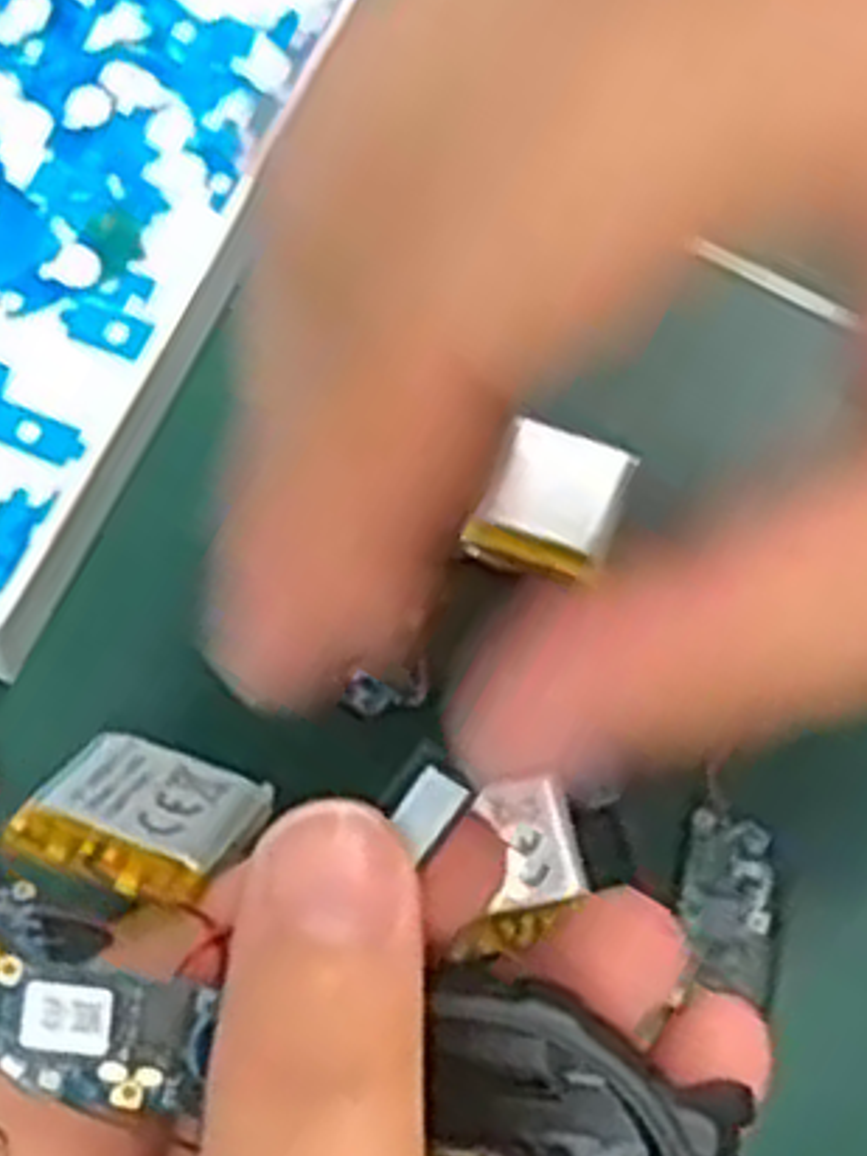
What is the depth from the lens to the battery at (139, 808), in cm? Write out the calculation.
Edges: (44, 783), (242, 856)
Real size across the view ≈ 2.2 cm
Apparent size = sqrt((242 - 44)^2 + (856 - 783)^2) = 211 px
Focal length ≈ 1840 px
Distance from the camera = focal length * real size / apparent size = 1840 * 2.2 / 211 = 19.2 cm
